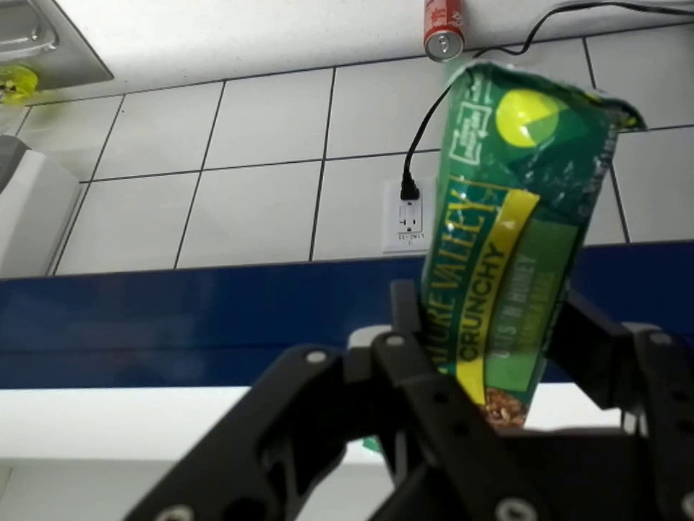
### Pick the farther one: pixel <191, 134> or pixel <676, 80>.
pixel <191, 134>

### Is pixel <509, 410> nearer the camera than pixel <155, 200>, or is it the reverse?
pixel <509, 410>

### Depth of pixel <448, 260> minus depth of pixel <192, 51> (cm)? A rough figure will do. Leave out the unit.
-78

